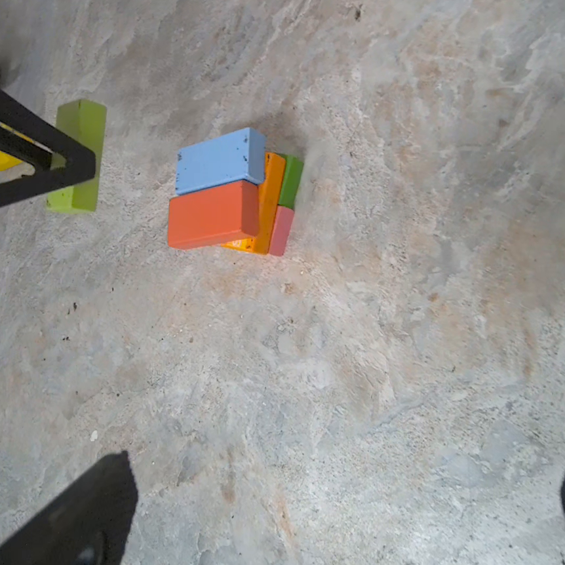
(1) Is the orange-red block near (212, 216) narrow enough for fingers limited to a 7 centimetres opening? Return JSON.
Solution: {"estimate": true}
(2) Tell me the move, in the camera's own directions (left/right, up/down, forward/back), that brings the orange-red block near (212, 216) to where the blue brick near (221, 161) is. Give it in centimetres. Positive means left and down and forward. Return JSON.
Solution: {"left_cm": -0.4, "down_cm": -3.1, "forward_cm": 0.4}
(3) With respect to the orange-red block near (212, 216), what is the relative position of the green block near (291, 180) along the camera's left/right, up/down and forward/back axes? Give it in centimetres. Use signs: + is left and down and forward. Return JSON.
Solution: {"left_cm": -4.4, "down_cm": -2.2, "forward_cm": 2.3}
